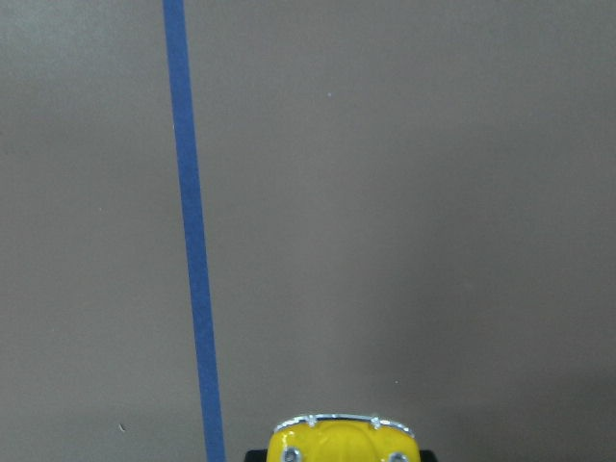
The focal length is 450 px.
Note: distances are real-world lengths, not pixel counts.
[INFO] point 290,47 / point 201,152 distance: 6.8 centimetres
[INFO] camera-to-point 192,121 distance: 22.5 centimetres
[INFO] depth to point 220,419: 24.4 centimetres
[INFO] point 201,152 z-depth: 22.7 centimetres
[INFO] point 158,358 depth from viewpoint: 24.1 centimetres
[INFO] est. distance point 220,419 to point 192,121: 15.9 centimetres
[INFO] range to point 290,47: 21.9 centimetres
